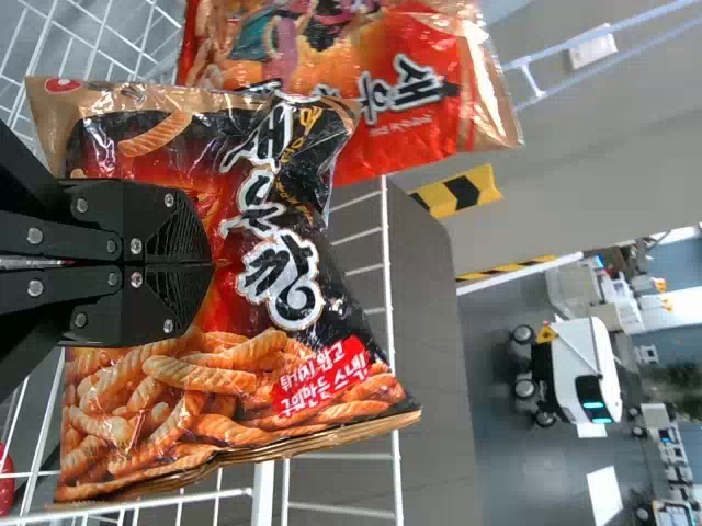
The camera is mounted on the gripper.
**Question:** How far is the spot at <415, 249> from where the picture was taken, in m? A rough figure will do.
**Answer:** about 0.9m

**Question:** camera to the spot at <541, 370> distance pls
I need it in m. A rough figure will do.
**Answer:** about 3.3m

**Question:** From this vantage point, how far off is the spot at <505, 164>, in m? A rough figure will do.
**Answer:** about 1.4m

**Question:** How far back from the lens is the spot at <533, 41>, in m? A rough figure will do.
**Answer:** about 1.5m

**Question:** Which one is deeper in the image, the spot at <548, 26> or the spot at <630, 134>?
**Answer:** the spot at <548, 26>

